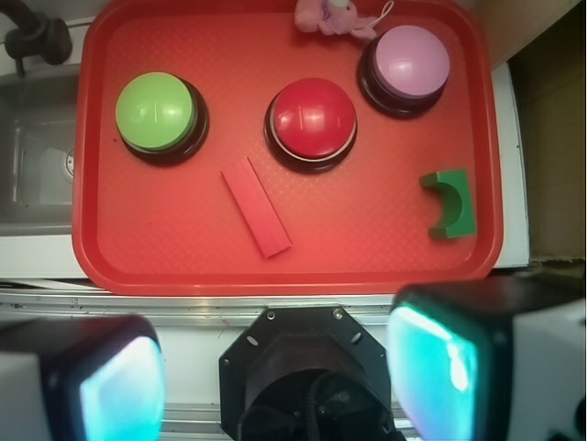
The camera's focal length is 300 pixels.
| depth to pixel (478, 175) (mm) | 292 |
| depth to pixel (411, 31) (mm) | 267 |
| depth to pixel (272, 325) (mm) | 265 |
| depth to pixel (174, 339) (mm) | 280 |
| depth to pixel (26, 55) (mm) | 279 |
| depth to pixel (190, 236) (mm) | 286 |
